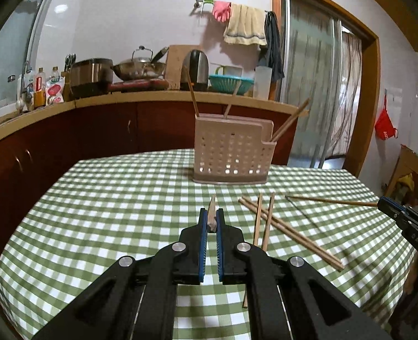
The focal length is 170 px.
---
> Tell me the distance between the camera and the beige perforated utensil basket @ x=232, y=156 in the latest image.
36.0 cm
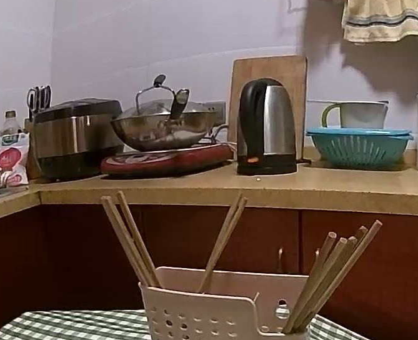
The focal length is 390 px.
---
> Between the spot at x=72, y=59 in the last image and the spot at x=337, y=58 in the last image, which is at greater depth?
The spot at x=72, y=59 in the last image
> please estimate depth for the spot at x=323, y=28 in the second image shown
118.7 cm
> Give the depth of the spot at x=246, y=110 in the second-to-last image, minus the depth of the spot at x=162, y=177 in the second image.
-29.4 cm
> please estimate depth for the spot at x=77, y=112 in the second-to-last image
62.1 cm
